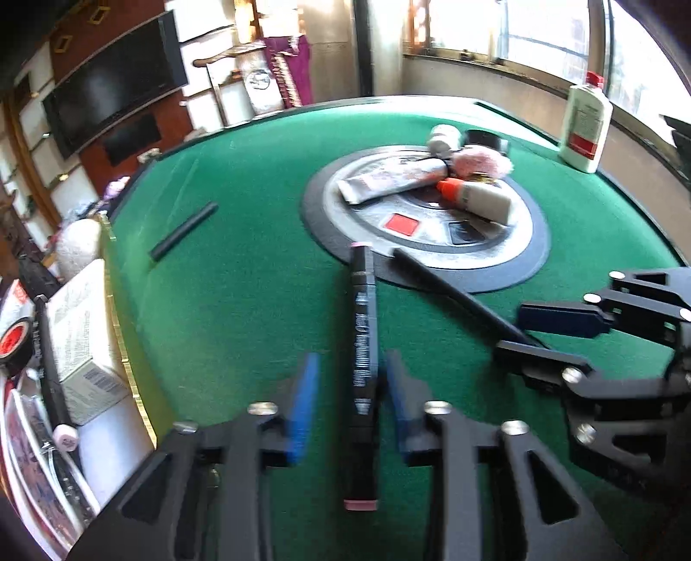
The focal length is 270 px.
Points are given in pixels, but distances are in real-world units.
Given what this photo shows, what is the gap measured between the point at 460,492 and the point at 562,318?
4.48 inches

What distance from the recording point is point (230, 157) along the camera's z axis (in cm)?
32.7

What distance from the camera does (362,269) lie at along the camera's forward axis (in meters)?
0.149

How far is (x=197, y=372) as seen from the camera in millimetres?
133

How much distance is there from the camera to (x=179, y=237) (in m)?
0.210

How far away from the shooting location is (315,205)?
21.9 cm

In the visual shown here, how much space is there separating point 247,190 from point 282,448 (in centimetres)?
25.5

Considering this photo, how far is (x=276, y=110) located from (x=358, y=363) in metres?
1.112

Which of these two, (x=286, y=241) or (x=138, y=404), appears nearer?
(x=138, y=404)

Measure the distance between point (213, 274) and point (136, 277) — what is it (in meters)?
0.097

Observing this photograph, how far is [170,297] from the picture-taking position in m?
0.169

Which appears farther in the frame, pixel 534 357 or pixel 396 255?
pixel 396 255

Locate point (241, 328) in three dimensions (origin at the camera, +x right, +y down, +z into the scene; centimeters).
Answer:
(-6.3, 2.2, 14.9)

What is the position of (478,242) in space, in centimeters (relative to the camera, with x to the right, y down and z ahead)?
(9.8, -3.7, 17.7)

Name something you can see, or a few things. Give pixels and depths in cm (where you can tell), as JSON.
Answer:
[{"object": "black stick", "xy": [184, 231], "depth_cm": 21.3}, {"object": "cluttered tray", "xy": [87, 337]}, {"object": "green felt table", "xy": [242, 302], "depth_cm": 16.2}, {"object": "white bottle", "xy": [585, 125]}, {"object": "silver tube", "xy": [389, 184], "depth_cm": 21.1}, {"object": "black marker", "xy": [363, 328], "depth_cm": 12.7}]

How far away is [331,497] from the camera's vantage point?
9.1 cm

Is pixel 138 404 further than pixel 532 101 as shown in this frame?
No

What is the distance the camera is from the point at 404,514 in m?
0.084
